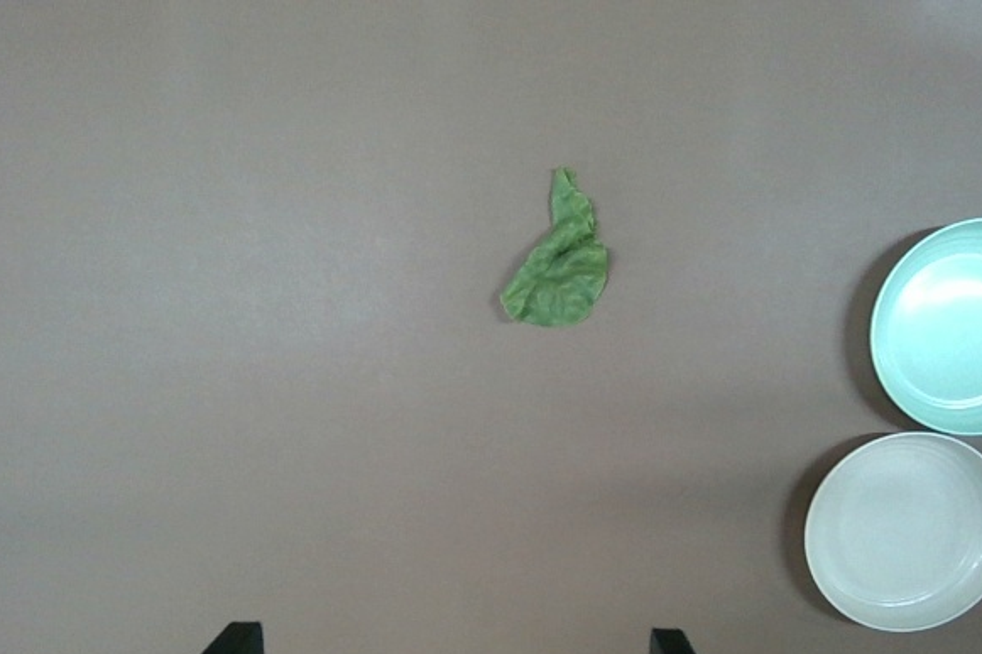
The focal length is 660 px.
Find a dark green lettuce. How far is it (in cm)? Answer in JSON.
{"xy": [560, 281], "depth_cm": 61.2}
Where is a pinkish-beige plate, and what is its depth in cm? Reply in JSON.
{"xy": [910, 533], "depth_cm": 63.9}
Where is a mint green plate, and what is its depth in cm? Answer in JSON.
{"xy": [962, 327], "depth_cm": 61.4}
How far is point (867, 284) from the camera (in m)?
0.617
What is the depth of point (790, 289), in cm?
61.8
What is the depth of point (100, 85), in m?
0.602
